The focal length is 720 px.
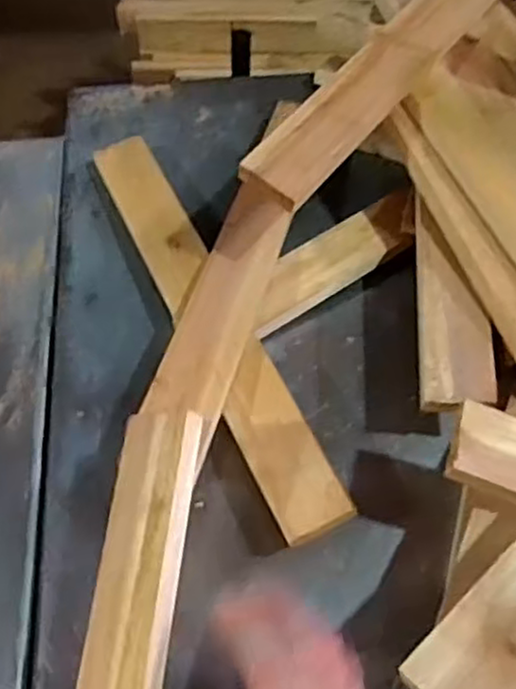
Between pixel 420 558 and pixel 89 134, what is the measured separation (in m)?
0.627

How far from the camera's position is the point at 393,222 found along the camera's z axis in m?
0.743

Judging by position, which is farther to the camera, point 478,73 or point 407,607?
point 478,73

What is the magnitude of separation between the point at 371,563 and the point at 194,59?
937 millimetres

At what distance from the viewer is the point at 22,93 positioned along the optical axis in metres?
2.230

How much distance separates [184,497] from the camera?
50.3 centimetres

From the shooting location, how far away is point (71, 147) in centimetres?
87.5

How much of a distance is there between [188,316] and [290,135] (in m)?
0.184

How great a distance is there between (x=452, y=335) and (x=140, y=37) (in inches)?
32.87

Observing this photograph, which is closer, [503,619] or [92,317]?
[503,619]

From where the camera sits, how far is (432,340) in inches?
24.32

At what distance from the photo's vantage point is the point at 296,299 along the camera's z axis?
0.710 m

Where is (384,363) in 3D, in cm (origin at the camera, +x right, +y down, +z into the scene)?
(12.4, 1.8, 69.8)

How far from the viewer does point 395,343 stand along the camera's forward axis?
2.324 ft

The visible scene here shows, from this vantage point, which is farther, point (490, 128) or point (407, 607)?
point (490, 128)

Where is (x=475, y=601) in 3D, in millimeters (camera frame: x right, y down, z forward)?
(137, 161, 448)

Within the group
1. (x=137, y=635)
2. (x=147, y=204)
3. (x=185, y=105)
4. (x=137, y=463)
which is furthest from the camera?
(x=185, y=105)

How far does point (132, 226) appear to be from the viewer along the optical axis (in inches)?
29.95

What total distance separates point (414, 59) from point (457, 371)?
32.3 centimetres

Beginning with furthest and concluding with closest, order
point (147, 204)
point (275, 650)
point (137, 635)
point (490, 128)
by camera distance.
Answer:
point (147, 204)
point (490, 128)
point (137, 635)
point (275, 650)

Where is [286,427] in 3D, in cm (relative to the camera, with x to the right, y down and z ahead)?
(2.4, 7.0, 60.7)

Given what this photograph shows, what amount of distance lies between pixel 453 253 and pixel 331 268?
0.407 ft

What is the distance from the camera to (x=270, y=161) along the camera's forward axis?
61.4cm
